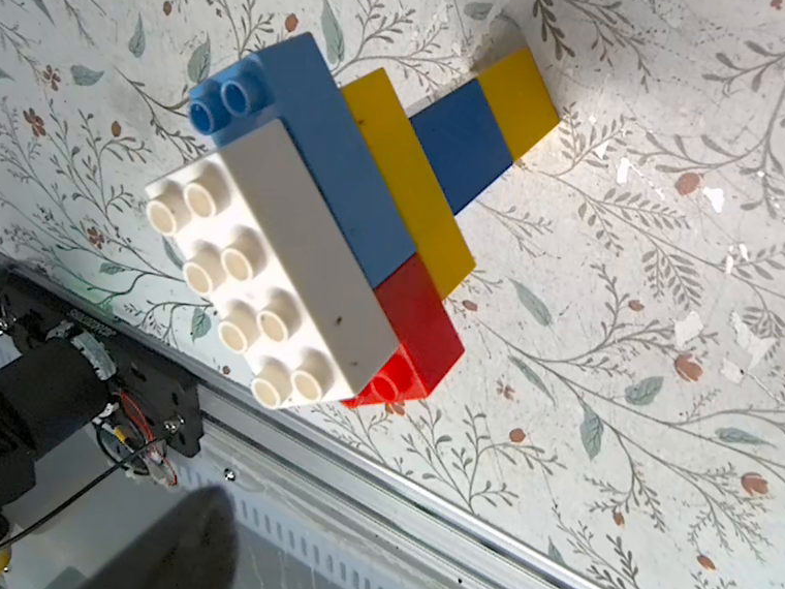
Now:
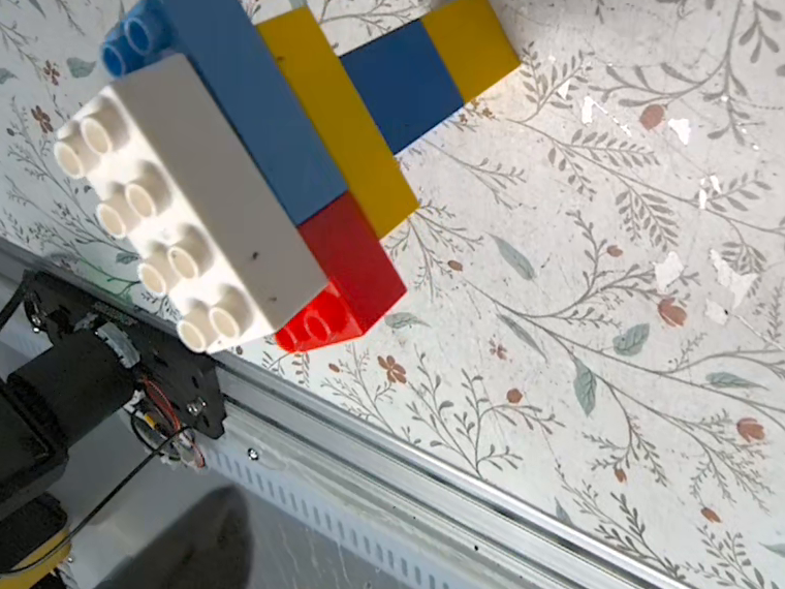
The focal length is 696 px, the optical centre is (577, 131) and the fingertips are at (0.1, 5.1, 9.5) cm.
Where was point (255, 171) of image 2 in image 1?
[339, 235]
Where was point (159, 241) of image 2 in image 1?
[243, 301]
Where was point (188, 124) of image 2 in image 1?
[283, 190]
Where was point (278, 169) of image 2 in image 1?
[358, 234]
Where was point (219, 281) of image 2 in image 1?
[304, 345]
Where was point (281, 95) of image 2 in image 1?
[362, 159]
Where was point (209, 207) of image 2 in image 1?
[300, 272]
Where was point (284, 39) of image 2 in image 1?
[364, 102]
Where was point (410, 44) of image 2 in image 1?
[469, 105]
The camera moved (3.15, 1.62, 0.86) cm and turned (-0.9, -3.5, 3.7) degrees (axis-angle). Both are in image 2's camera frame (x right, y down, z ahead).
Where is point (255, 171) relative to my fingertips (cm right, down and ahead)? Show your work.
In image 1: (339, 235)
Lens distortion: small
Without the rotation = (339, 235) rotated by (0.9, 3.5, -3.7) degrees = (393, 236)
Disparity in x = 393 - 255 = 138 px
Pixels from centre = 393 - 577 = -184 px
Depth = (focal length * move right - pixels from centre * move ahead) / disparity = (696 * 3.15 - (-184) * 0.86) / 138 = (2192.4 - (-158.24)) / 138 = 2350.64 / 138 = 17.0 cm
Right of the camera = (x - centre x) * depth / focal length = (255 - 577) * 17.0 / 696 = -7.9 cm
Down from the camera = (y - centre y) * depth / focal length = (171 - 131) * 17.0 / 696 = 1.0 cm
Offset = (right, down, depth) - fingertips = (-7.9, 1.0, 17.0) - (0.1, 5.1, 9.5) = (-8.0, -4.1, 7.5) cm
Between the fingers? no
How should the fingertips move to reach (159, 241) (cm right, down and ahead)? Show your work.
In image 1: (243, 301)
Lens distortion: small
Without the rotation = (243, 301) rotated by (0.9, 3.5, -3.7) degrees = (306, 304)
Disparity in x = 306 - 159 = 147 px
Pixels from centre = 306 - 577 = -271 px
Depth = (focal length * move right - pixels from centre * move ahead) / disparity = (696 * 3.15 - (-271) * 0.86) / 147 = (2192.4 - (-233.06)) / 147 = 2425.46 / 147 = 16.5 cm
Right of the camera ~ -9.9 cm
Down from the camera ~ 2.4 cm
Offset = (right, down, depth) - fingertips = (-9.9, 2.4, 16.5) - (0.1, 5.1, 9.5) = (-10.0, -2.7, 7.0) cm
Between the fingers? no
